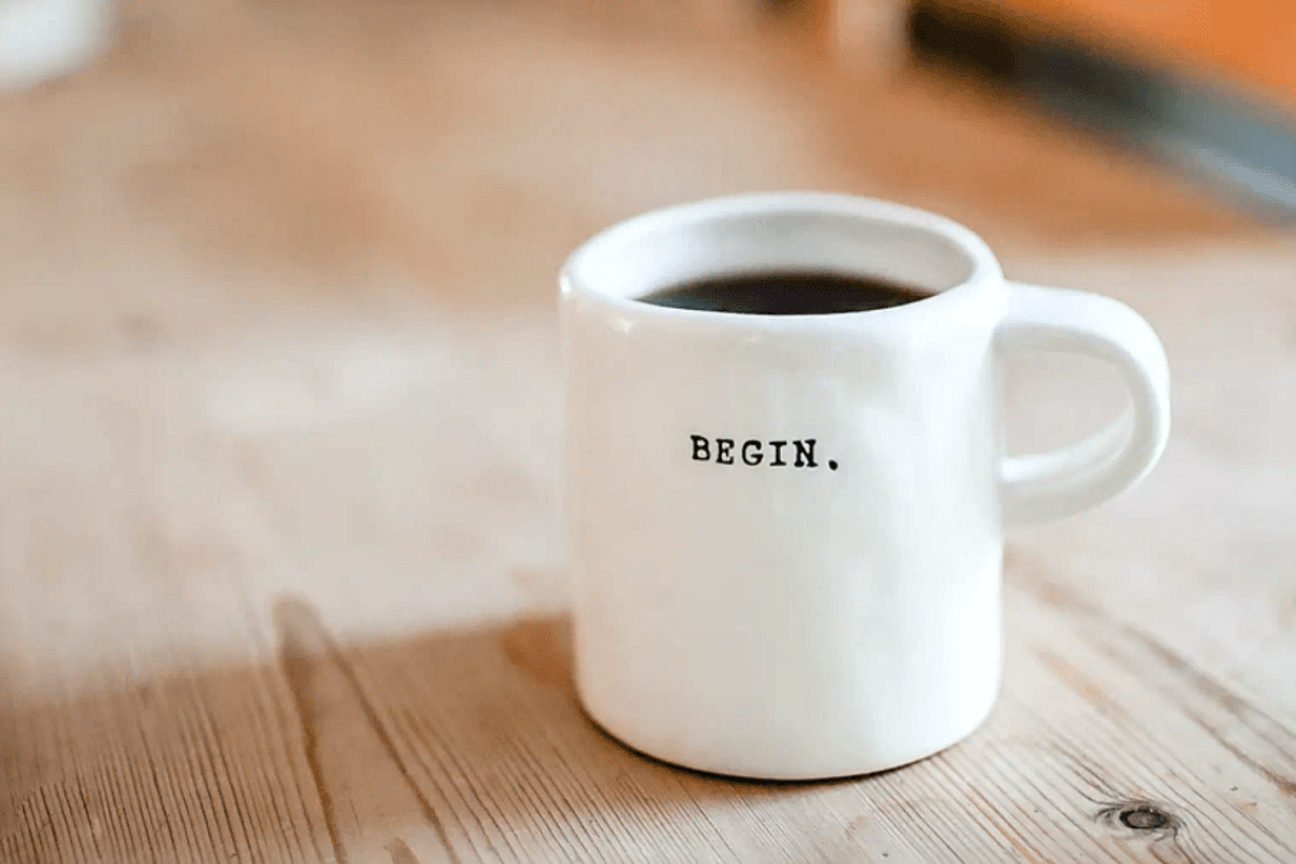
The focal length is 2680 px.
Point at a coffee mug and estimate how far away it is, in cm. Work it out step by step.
Position in the image: (813, 482)
Edge pixels: (655, 755), (956, 226)
Span in pixels = sqrt((956 - 655)^2 + (755 - 226)^2) = 609 px
Real span: about 11.5 cm
Distance from the camera = focal length * real span / span in pixels = 2680 * 11.5 / 609 = 50.6 cm
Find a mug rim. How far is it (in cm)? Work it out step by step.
Position in the image: (787, 203)
Edge pixels: (569, 257), (991, 249)
Span in pixels = sqrt((991 - 569)^2 + (257 - 249)^2) = 422 px
Real span: about 8.5 cm
Distance from the camera = focal length * real span / span in pixels = 2680 * 8.5 / 422 = 54.0 cm
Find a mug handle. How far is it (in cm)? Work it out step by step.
Position in the image: (1108, 445)
Edge pixels: (1077, 513), (1094, 294)
Span in pixels = sqrt((1094 - 1077)^2 + (513 - 294)^2) = 220 px
Real span: about 4.2 cm
Distance from the camera = focal length * real span / span in pixels = 2680 * 4.2 / 220 = 51.2 cm
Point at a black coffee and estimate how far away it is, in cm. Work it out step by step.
Position in the image: (787, 294)
Edge pixels: (640, 299), (930, 294)
Span in pixels = sqrt((930 - 640)^2 + (299 - 294)^2) = 290 px
Real span: about 5.8 cm
Distance from the camera = focal length * real span / span in pixels = 2680 * 5.8 / 290 = 53.6 cm
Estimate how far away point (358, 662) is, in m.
0.579
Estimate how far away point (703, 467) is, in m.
0.497
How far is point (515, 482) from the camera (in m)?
0.674
